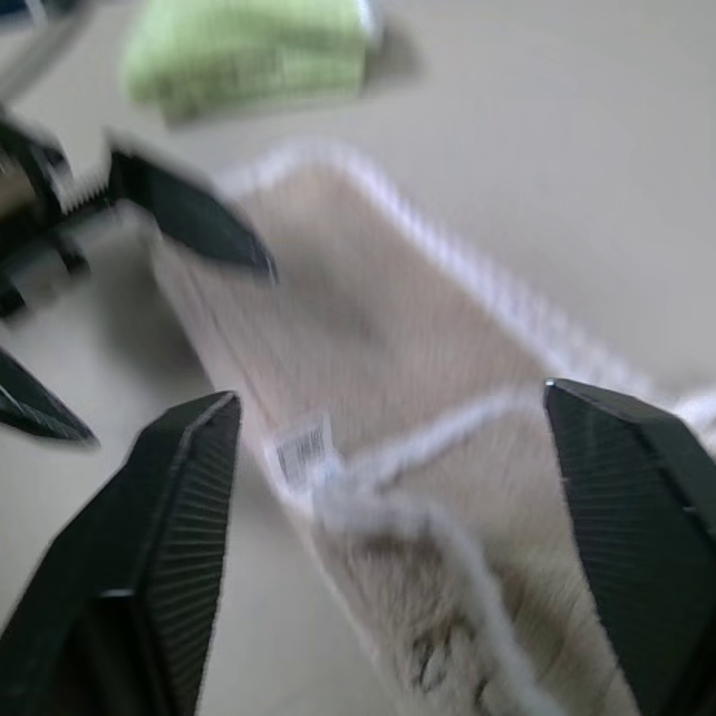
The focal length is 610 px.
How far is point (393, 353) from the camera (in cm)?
21.4
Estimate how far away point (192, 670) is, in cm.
7.1
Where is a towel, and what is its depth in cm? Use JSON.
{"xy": [198, 54], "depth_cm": 34.9}
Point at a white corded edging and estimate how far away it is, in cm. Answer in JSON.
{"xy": [559, 336], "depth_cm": 21.3}
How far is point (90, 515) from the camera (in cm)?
6.6
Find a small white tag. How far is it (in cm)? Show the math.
Location: (302, 455)
Edges: (275, 469), (332, 441)
Span in pixels = √((332 - 275)² + (469 - 441)²) = 64 px
Real span ≈ 2.0 cm
Depth = focal length × real span / span in pixels = 610 × 2.0 / 64 = 19.1 cm
